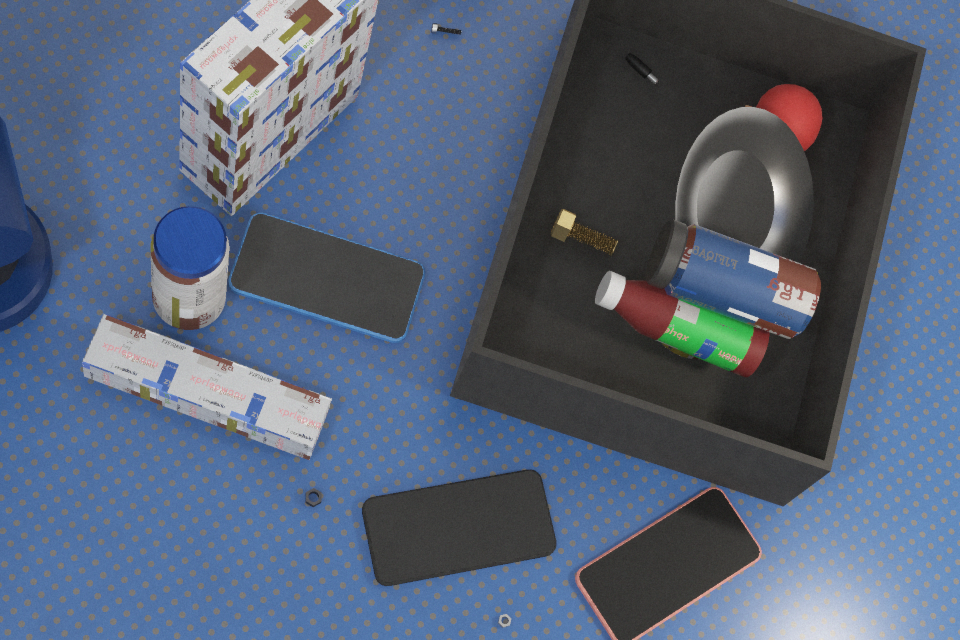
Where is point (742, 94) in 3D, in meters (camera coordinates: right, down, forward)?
(0.242, -0.208, 1.664)

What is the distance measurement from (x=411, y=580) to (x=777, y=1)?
58.8 cm

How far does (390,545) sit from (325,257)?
0.835 feet

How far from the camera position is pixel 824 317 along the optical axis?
1.588 meters

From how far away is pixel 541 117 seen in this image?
1.545 m

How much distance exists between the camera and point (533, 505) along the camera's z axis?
4.913 ft

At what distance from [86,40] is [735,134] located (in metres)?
0.570

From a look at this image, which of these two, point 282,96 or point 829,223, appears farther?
point 829,223

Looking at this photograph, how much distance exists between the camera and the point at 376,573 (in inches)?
57.43

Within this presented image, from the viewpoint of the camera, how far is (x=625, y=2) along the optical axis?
5.347ft

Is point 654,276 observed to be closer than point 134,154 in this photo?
Yes

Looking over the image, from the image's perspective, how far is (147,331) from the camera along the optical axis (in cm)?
146.1

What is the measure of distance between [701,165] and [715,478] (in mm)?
264

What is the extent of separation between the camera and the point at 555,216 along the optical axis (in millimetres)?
1593

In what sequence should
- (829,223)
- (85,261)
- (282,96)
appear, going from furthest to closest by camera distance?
1. (829,223)
2. (85,261)
3. (282,96)

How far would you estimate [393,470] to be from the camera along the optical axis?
4.911ft

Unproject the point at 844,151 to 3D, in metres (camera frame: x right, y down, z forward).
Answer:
(0.335, -0.155, 1.661)

